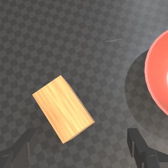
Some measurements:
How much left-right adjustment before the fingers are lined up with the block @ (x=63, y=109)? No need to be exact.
Left 0.03 m
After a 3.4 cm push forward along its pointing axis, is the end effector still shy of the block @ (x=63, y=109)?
Yep
